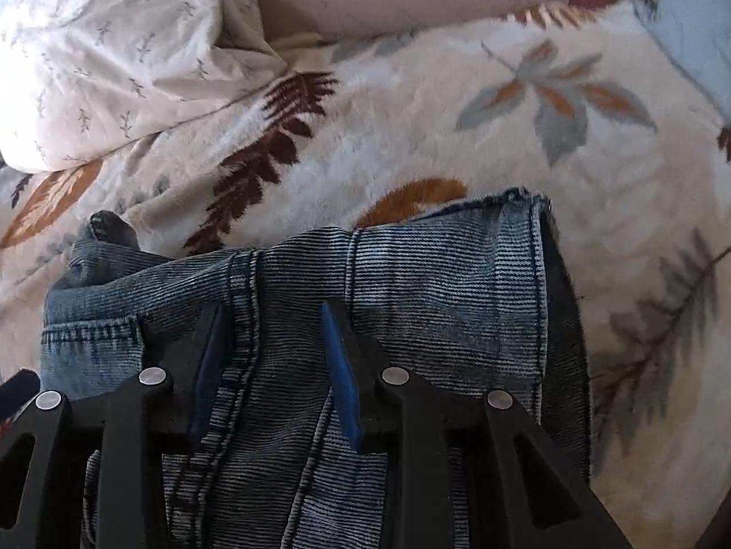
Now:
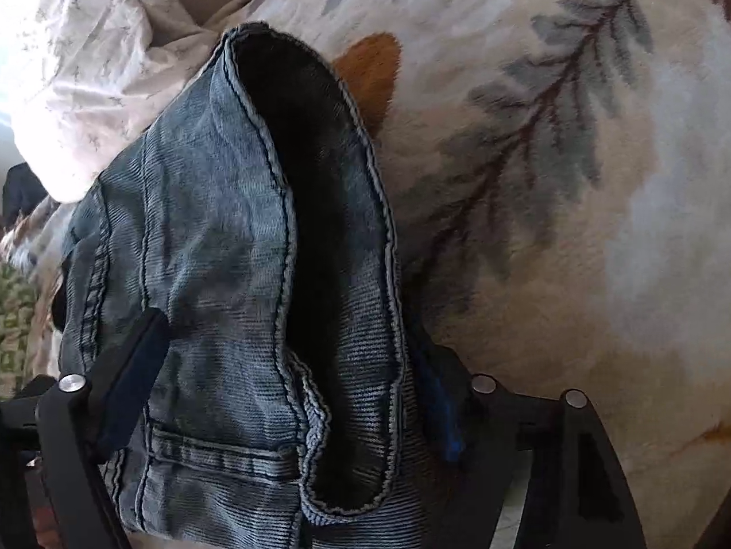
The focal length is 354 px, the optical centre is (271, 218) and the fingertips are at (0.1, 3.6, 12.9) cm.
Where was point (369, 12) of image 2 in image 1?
[522, 163]
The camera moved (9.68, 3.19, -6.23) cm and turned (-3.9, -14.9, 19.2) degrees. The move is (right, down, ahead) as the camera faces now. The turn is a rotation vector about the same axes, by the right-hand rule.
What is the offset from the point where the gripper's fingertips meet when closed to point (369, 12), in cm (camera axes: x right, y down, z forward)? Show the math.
In image 1: (522, 163)
Lens distortion: too large to triangulate
Depth by eye ~ 17.8 cm
Right of the camera ~ 5.8 cm
Down from the camera ~ -12.2 cm
From the fingertips = (right, down, depth) - fingertips = (5.8, -12.2, 17.8) - (0.1, 3.6, 12.9) = (5.7, -15.8, 4.9) cm
Is that point where the fingertips would close? no
